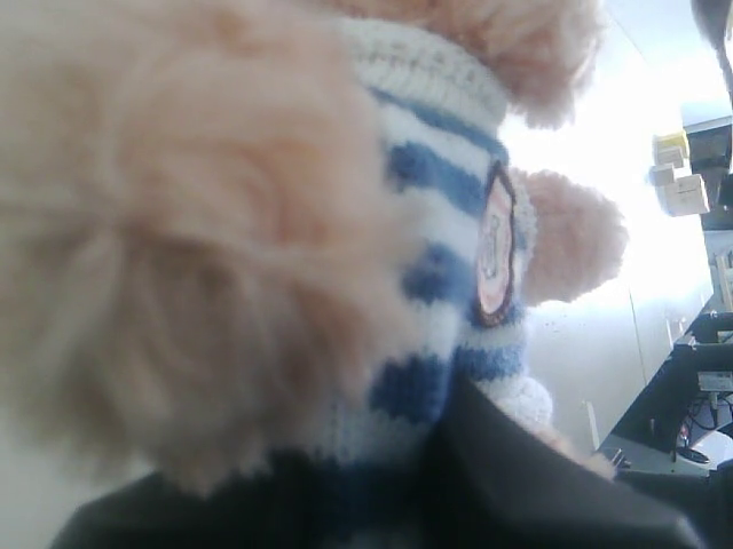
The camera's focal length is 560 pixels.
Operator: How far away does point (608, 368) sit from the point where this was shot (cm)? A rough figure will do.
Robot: 74 cm.
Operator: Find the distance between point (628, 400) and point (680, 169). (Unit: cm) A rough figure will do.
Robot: 95 cm.
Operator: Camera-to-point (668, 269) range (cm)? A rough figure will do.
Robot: 123 cm.
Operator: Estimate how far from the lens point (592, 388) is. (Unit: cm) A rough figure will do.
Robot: 67 cm.
